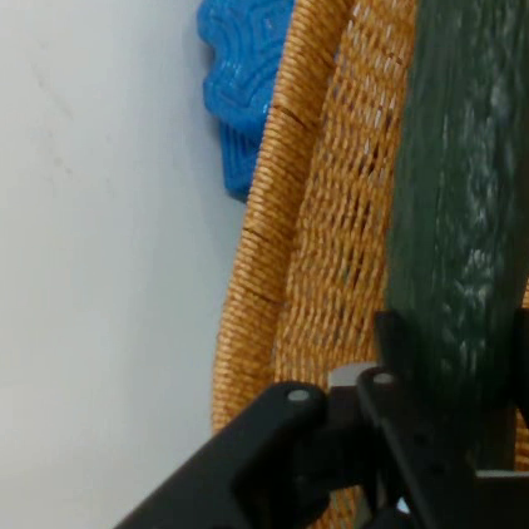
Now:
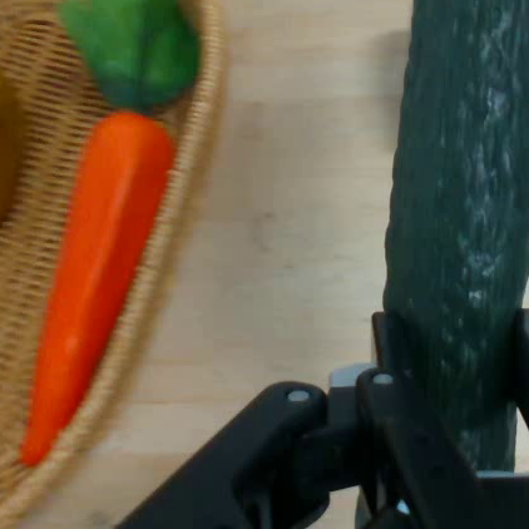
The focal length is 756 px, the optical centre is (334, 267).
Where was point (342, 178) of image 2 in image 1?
out of view
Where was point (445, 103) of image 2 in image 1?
moved
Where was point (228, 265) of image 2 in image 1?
out of view
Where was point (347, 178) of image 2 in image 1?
out of view
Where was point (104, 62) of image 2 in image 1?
out of view
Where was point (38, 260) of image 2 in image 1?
out of view
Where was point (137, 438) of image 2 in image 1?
out of view
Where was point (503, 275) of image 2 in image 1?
moved
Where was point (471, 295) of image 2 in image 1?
moved
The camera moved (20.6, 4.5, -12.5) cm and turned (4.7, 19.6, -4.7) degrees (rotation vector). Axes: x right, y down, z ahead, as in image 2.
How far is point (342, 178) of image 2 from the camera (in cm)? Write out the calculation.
In image 1: out of view, so can't triangulate
Depth by eye ~ 39.6 cm
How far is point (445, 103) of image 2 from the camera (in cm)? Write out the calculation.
In image 1: it moved, so can't triangulate
Depth by eye ~ 17.9 cm
